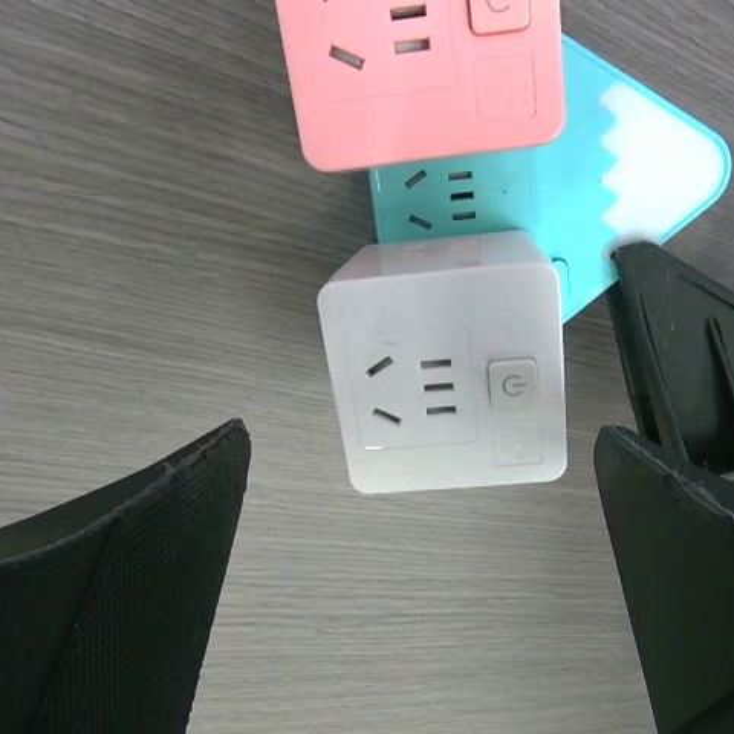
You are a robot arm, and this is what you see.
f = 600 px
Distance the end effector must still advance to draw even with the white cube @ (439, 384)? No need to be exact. 0.01 meters
